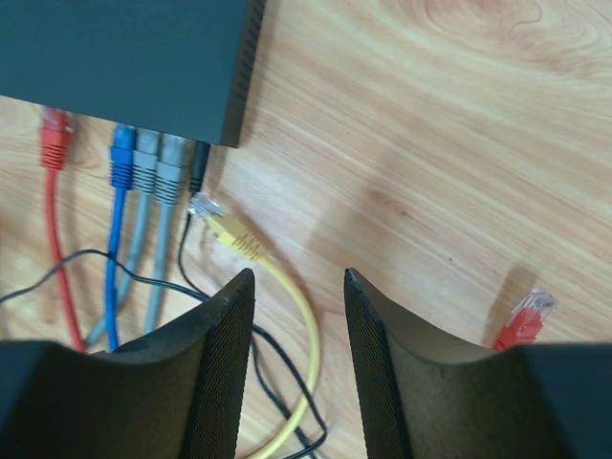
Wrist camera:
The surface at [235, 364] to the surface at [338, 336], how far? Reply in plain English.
109 mm
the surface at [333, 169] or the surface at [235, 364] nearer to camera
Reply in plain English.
Pretty sure it's the surface at [235, 364].
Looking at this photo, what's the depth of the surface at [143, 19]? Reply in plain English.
Somewhere near 169 mm.
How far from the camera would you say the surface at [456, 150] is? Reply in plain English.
About 177 mm from the camera.
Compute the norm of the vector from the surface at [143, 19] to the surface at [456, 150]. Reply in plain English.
roughly 159 mm
